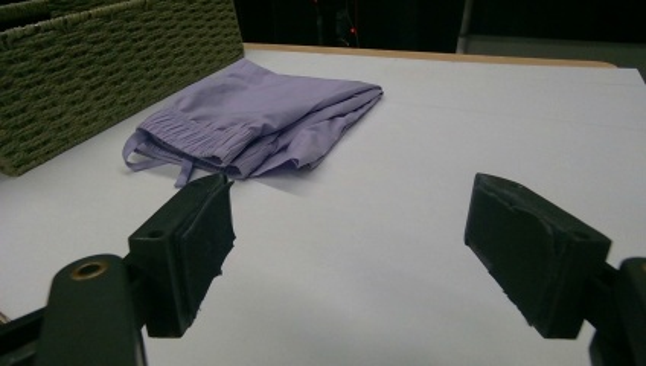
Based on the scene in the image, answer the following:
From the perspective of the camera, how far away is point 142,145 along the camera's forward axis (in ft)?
1.032

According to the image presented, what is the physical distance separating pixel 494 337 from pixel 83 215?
0.296 m

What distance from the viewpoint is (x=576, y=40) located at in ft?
4.528

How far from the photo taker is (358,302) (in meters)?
0.181

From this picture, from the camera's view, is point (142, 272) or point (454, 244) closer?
point (142, 272)

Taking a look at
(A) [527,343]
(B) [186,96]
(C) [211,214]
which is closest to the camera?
(C) [211,214]

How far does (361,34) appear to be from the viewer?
1.652 meters

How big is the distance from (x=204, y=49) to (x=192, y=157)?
0.265 meters

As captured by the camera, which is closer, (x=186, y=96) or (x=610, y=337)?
(x=610, y=337)

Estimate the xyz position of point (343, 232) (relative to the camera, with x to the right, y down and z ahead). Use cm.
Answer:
(1.4, 3.4, 22.4)

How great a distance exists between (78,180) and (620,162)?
461mm

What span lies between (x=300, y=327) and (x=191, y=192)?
114 mm

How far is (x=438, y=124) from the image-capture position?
1.082 feet

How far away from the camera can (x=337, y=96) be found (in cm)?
32.7

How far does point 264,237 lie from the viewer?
0.743 ft

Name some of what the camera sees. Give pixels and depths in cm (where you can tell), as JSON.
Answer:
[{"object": "shorts", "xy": [252, 115]}, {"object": "basket wall", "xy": [115, 69], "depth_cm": 37.7}]

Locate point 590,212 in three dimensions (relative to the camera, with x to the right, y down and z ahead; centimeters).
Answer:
(17.8, 2.0, 21.8)

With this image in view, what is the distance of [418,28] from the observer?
1.489m
